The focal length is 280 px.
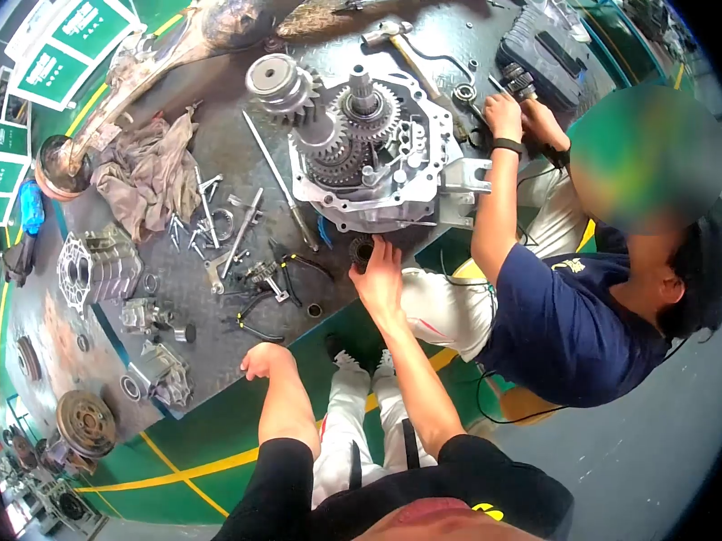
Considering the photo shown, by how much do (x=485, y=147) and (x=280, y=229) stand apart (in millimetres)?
527

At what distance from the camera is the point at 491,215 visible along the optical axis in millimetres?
455

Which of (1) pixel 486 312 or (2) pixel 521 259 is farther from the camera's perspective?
(1) pixel 486 312

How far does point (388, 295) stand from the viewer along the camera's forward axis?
49.8cm

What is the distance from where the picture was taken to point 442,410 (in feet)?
1.335

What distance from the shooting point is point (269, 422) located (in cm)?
35.3

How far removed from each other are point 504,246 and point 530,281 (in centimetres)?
7.6

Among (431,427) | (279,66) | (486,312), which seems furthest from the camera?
(486,312)

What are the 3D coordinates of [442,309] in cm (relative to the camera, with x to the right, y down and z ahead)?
(17.5, 8.2, 57.5)

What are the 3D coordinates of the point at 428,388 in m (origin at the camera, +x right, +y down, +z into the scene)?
(0.117, 0.199, 0.431)

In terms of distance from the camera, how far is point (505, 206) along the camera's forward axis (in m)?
0.450

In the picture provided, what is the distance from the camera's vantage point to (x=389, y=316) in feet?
1.598

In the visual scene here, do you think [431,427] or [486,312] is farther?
[486,312]

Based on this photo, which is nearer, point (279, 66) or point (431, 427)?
point (279, 66)

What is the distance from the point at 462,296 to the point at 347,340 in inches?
30.97

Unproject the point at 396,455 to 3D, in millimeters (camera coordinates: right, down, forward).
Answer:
(108, 503, 630)

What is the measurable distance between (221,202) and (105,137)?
44.3 centimetres

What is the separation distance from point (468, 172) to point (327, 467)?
0.736m

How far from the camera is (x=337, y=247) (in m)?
0.602

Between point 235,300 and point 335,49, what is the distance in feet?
2.277

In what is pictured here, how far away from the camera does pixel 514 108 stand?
47.7 cm

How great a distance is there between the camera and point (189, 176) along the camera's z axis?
0.559m

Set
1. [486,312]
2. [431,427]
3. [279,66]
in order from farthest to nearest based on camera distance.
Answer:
[486,312] > [431,427] > [279,66]
